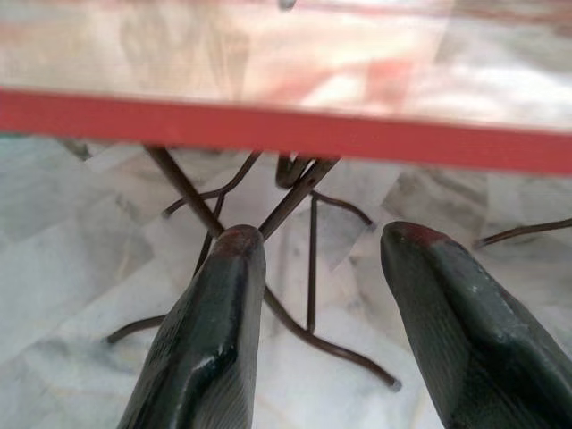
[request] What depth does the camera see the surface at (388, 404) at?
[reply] 73.1 cm
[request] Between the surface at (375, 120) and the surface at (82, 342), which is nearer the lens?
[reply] the surface at (375, 120)
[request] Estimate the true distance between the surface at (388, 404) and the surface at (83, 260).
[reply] 79.7 cm
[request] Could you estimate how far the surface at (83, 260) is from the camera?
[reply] 91.5 cm
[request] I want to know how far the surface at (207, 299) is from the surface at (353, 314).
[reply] 83.0 cm
